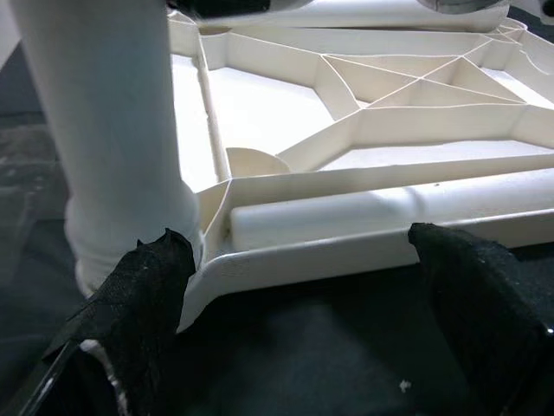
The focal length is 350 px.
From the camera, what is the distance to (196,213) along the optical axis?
0.14 m

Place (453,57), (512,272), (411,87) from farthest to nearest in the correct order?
(453,57) → (411,87) → (512,272)

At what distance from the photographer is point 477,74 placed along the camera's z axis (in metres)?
0.34

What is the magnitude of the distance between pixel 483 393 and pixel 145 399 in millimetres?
67

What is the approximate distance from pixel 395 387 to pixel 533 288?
0.11 m

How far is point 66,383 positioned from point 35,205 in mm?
194

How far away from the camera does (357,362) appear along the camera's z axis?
0.533 ft

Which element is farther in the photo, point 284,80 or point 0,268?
point 284,80

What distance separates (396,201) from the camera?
0.18m

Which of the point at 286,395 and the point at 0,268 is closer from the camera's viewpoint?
the point at 286,395

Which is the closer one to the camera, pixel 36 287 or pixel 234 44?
pixel 36 287

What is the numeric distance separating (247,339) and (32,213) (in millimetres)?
148

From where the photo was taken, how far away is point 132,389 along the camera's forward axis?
6.6 centimetres

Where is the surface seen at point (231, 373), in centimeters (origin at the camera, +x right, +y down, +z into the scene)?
(-2.1, 7.2, 15.4)

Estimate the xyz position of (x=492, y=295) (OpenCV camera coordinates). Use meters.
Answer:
(0.041, 0.016, 0.067)

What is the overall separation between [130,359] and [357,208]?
0.13m

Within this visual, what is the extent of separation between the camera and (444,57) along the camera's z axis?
0.34 meters

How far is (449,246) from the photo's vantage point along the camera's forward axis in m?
0.08

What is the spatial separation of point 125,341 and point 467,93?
12.64 inches

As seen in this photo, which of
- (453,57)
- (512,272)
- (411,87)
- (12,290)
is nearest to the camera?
(512,272)

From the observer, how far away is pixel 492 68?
0.42 m

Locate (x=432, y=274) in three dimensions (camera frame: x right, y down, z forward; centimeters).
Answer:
(3.9, 1.7, 9.1)

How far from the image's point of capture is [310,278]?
0.18 metres
